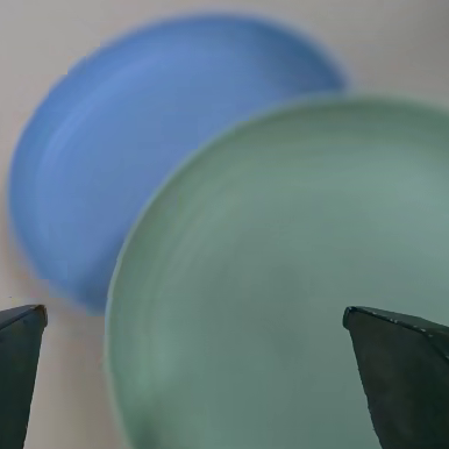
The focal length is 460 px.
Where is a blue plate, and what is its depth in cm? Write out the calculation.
Position in the image: (136, 141)
Opposite edges: (22, 248), (269, 22)
Size in pixels = √((269 − 22)² + (248 − 22)²) = 335 px
Actual size ≈ 17.9 cm
Depth = focal length × actual size ÷ size in pixels = 460 × 17.9 ÷ 335 = 24.6 cm
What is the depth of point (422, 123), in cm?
17.9
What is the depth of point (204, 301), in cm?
19.4
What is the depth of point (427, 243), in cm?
18.3
